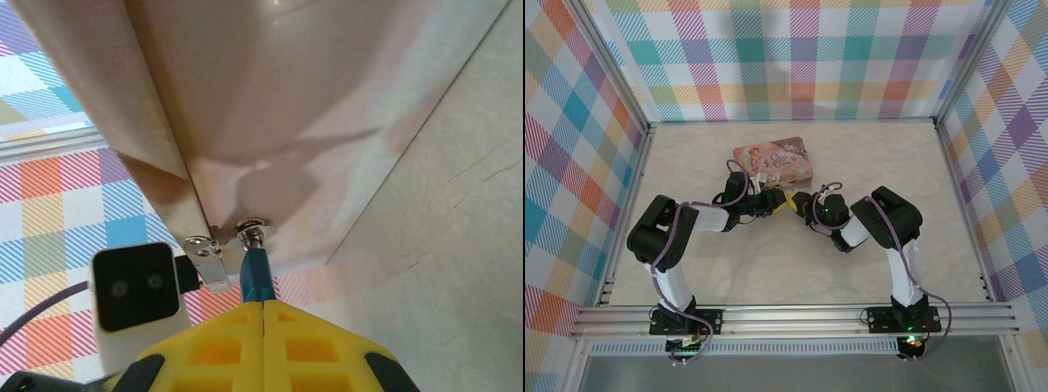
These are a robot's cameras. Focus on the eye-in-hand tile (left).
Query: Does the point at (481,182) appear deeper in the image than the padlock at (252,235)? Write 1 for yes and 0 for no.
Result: 0
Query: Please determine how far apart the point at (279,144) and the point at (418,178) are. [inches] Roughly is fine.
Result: 2 in
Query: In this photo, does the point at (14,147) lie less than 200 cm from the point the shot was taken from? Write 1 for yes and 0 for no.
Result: 1
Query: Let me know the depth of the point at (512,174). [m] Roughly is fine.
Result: 0.07 m
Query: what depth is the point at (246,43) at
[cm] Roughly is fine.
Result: 6 cm
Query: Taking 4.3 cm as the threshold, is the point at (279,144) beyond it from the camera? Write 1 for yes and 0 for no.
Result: 1
